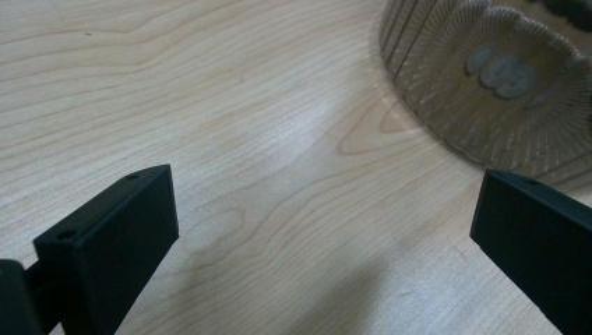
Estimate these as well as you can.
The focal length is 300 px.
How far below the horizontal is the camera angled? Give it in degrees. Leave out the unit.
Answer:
59
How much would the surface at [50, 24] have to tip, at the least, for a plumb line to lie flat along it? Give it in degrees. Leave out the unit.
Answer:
90
